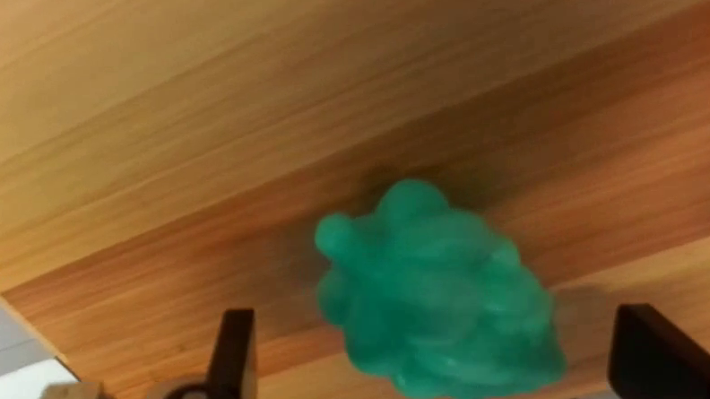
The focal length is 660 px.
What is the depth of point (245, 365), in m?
0.13
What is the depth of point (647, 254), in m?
0.16
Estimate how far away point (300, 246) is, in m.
0.16
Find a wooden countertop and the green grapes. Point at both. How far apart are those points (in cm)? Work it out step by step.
Wooden countertop: pixel (176, 90), depth ≈ 13.6 cm
Green grapes: pixel (440, 296), depth ≈ 12.4 cm
Offset across the image ≈ 6.7 cm
Depth offset = 13.6 − 12.4 = 1.2 cm
Straight-line distance = √(offset across the image² + depth offset²) = √(6.7² + 1.2²) = 6.8 cm
